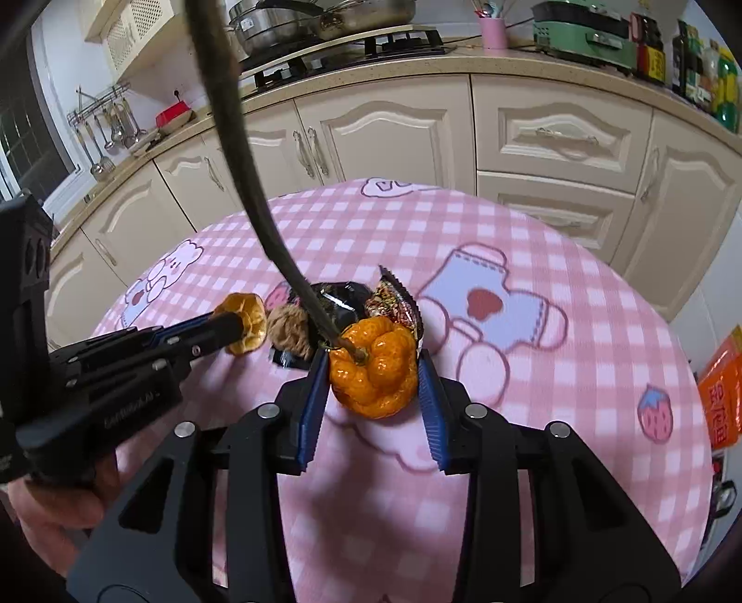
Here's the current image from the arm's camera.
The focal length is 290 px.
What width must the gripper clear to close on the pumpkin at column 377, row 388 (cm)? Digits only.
3.5
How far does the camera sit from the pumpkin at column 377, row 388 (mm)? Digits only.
106
